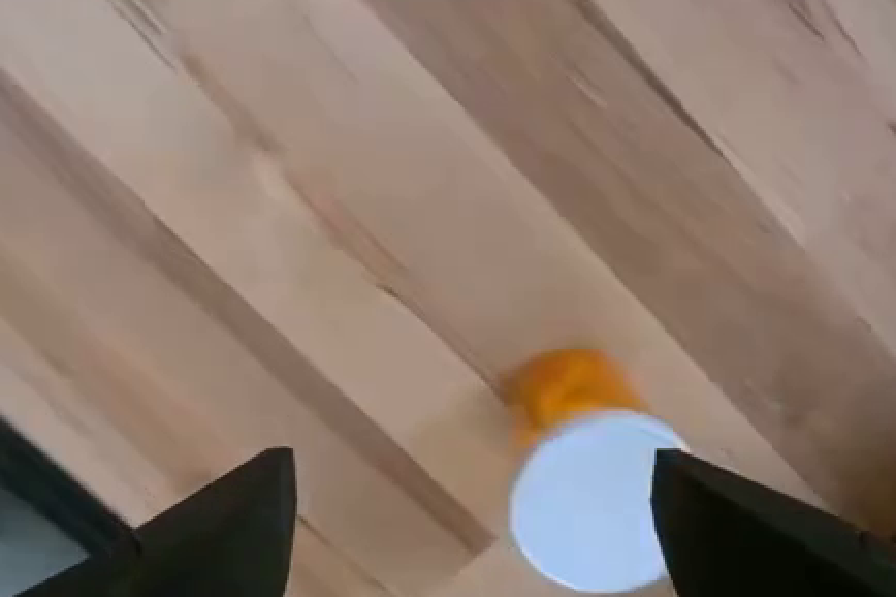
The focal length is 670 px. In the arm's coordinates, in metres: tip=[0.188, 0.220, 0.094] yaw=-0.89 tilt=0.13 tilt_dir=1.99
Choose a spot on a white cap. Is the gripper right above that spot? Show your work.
White cap: pixel (581, 498)
Going straight down, the gripper lands at: (497, 313)
Offset right in the image ≈ 0.021 m
Offset up in the image ≈ -0.026 m
Image right, in the arm's axes = (cos(yaw), sin(yaw)) = (cos(-0.89), sin(-0.89)) = (0.629, -0.777)
Image up, in the arm's axes = (-sin(yaw), cos(yaw)) = (0.777, 0.629)
Move = offset right × image right + offset up × image up = 0.021 × (0.629, -0.777) + (-0.026) × (0.777, 0.629) = (-0.007, -0.033) m
Goal = tip + move = (0.188, 0.220) + (-0.007, -0.033) = (0.181, 0.187) m
Distance to move = √((-0.007)² + (-0.033)²) = 0.034 m
Lined up (within 0.02 m)? 0.034 ≥ 0.02, so no
